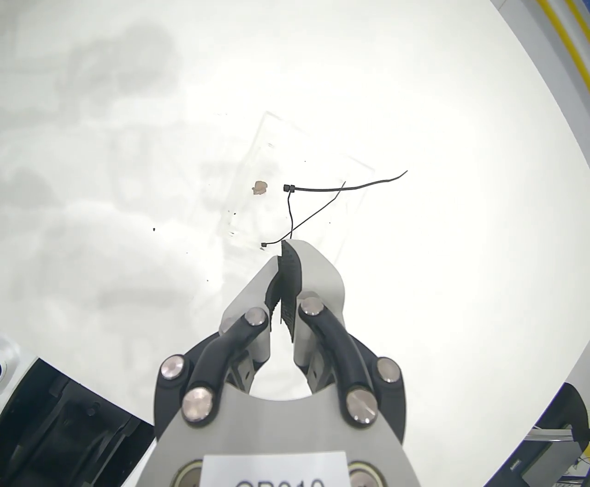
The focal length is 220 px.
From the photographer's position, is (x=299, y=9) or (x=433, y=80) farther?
(x=433, y=80)

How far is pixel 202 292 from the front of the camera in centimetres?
20.1

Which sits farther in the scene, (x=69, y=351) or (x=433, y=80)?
(x=433, y=80)

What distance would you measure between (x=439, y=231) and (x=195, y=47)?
0.984 feet

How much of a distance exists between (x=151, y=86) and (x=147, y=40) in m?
0.04

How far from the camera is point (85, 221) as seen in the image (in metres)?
0.18

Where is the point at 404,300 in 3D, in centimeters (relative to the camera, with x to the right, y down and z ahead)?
(12.7, 6.6, 24.3)

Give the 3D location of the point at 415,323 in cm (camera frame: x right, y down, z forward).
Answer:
(14.5, 9.4, 24.8)

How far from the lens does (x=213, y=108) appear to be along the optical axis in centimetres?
18.8

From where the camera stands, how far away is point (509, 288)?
10.69 inches

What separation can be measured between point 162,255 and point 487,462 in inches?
21.46

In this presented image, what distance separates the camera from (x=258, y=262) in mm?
208

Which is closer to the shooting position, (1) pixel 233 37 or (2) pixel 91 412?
(1) pixel 233 37

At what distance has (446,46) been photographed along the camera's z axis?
22.5 centimetres

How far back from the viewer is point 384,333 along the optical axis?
24.2 centimetres

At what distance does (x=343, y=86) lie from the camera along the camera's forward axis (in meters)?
0.21

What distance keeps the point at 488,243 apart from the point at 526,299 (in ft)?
0.38
